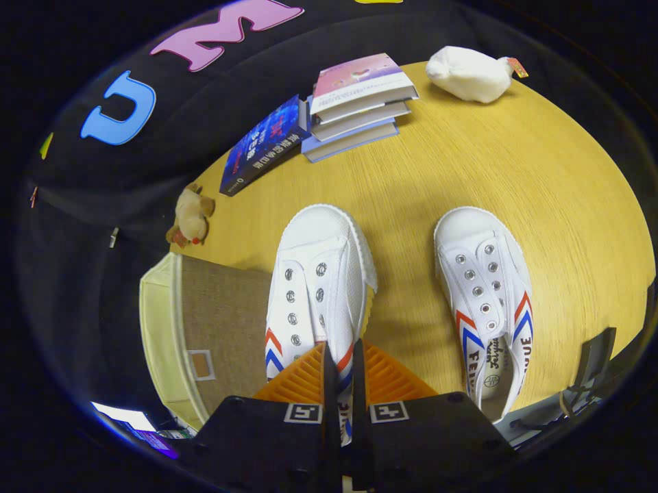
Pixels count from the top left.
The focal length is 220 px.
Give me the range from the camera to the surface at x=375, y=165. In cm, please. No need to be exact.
31 centimetres
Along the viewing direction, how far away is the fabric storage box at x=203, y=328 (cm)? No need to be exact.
20 centimetres
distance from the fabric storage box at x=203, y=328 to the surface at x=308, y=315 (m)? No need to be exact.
0.14 metres
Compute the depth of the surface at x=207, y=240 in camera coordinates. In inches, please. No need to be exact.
21 inches
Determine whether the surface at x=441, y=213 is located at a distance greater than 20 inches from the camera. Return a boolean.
false
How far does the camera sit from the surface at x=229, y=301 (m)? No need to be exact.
0.24 metres
